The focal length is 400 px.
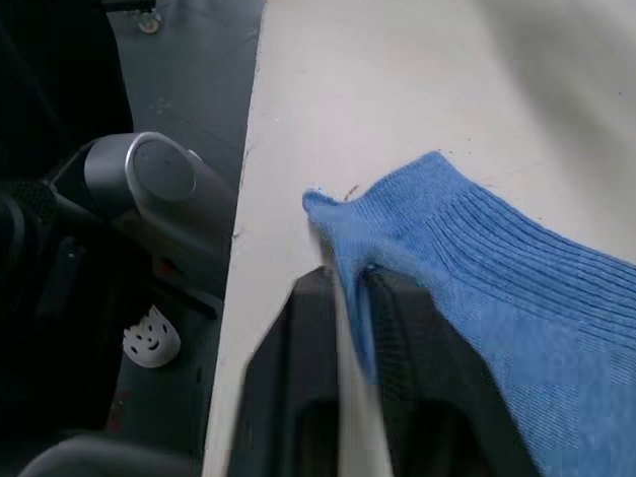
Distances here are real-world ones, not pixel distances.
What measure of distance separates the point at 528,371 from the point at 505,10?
0.192 metres

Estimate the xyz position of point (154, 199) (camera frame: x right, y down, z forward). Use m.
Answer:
(-0.125, -0.030, 0.301)

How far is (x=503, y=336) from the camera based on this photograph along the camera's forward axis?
0.372 ft

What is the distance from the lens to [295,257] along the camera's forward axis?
0.137 m

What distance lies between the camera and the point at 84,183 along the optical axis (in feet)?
0.959

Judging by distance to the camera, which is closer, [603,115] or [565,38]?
[603,115]

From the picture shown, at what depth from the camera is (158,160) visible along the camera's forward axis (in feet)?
1.025

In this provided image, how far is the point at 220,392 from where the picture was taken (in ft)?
0.382

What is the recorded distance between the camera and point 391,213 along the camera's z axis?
0.463 feet

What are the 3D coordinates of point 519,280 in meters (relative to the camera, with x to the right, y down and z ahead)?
(0.063, 0.013, 0.122)

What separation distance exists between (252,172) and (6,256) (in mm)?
142

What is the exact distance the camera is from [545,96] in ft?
0.558

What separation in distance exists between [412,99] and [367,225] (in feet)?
0.242

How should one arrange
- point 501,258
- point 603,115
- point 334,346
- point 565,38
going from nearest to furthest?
point 334,346 < point 501,258 < point 603,115 < point 565,38

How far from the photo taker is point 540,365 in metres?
0.108

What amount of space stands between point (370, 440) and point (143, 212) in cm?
25.6

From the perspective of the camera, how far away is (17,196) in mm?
226

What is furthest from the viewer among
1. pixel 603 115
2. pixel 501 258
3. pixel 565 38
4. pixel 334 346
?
pixel 565 38

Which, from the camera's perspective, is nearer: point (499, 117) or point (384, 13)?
point (499, 117)

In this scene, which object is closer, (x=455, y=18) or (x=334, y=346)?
(x=334, y=346)

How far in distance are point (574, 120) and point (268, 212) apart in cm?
13.1

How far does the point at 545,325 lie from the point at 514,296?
1.1cm

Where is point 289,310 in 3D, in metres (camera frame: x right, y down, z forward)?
(-0.005, 0.014, 0.077)
